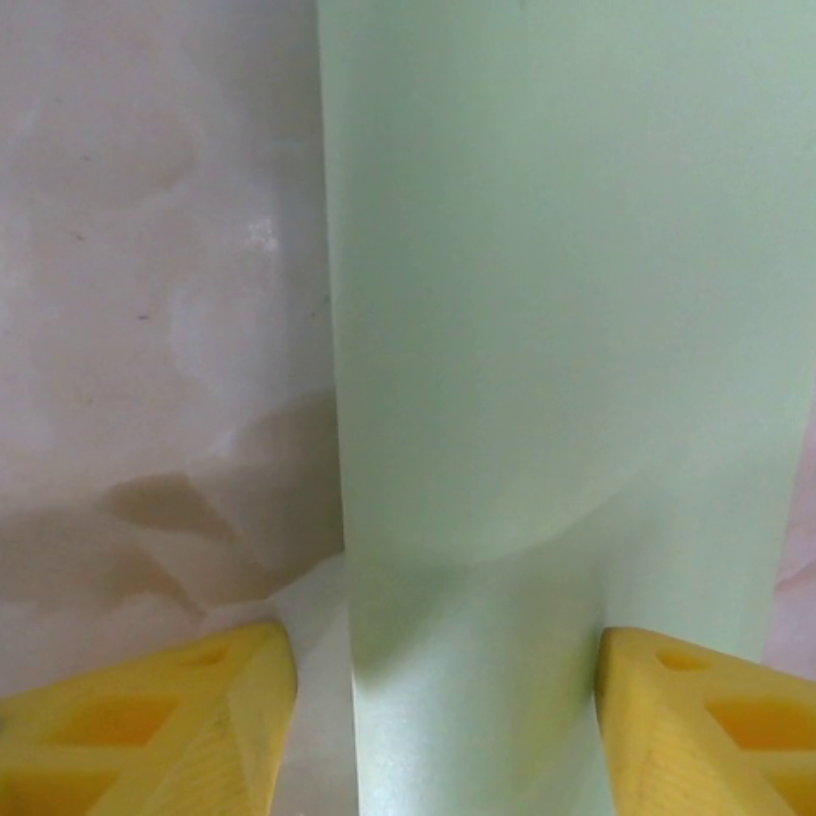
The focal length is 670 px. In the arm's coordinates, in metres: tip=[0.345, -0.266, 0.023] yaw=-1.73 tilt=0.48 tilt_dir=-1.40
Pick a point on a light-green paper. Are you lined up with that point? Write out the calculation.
Light-green paper: pixel (589, 194)
Where the gripper would land: (441, 657)
Error right in the image ≈ 0.020 m
Error up in the image ≈ 0.062 m
Image right, in the arm's axes = (cos(yaw), sin(yaw)) = (cos(-1.73), sin(-1.73)) = (-0.159, -0.987)
Image up, in the arm's axes = (-sin(yaw), cos(yaw)) = (0.987, -0.159)
Move = error right × image right + error up × image up = 0.020 × (-0.159, -0.987) + 0.062 × (0.987, -0.159) = (0.058, -0.030) m
Target = tip + move = (0.345, -0.266) + (0.058, -0.030) = (0.403, -0.296) m
Length of the move = √(0.058² + (-0.030)²) = 0.065 m
Lined up (within 0.02 m)? 0.065 ≥ 0.02, so no
